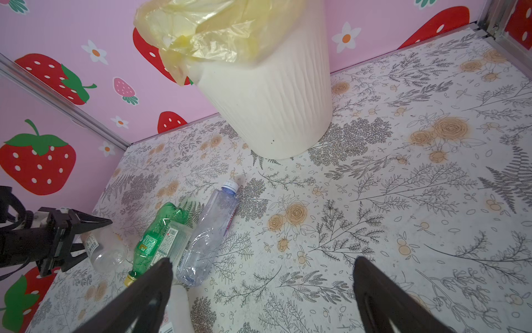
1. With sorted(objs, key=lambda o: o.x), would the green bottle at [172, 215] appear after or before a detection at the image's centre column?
before
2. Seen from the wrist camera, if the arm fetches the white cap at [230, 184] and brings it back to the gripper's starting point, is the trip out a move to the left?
yes
